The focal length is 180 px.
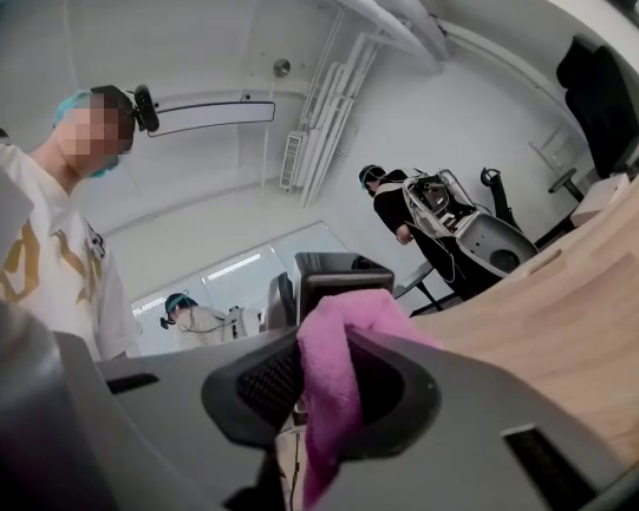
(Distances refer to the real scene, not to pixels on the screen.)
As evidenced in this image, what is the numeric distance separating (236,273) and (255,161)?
177.2cm

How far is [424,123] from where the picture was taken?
4.875 feet

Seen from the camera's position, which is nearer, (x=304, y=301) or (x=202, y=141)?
(x=304, y=301)

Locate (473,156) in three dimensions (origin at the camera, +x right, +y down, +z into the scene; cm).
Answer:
(153.0, -95.8, 127.3)

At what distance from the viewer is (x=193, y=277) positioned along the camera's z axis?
7.083 ft

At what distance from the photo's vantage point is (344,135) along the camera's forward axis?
94.33 inches

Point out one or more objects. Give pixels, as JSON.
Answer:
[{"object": "purple cloth", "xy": [331, 349]}]

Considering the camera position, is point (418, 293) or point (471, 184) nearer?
point (471, 184)

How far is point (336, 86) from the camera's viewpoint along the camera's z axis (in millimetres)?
1577

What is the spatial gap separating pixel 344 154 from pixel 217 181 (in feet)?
6.740

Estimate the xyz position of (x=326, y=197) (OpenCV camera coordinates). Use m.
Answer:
(0.135, -1.112, 3.314)

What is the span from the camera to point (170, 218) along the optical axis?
91.45 inches

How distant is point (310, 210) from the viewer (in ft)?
10.594

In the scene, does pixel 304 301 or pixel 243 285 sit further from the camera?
pixel 243 285

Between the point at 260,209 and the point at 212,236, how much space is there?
3.022 feet

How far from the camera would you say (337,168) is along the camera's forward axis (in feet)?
9.196

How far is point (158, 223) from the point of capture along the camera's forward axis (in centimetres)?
222.2

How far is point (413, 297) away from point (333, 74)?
330.6 cm
